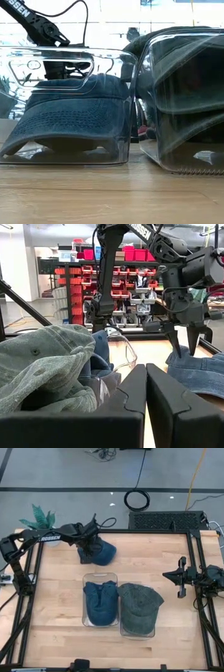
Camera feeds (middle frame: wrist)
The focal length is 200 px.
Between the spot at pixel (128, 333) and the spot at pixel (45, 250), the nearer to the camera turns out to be the spot at pixel (128, 333).
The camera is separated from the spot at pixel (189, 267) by 41.0 centimeters.
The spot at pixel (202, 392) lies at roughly 37.4 centimeters from the camera.
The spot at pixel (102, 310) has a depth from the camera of 71.9 centimeters.
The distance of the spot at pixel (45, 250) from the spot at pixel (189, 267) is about 495.1 centimeters.
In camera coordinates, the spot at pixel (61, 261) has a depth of 273.1 centimeters.
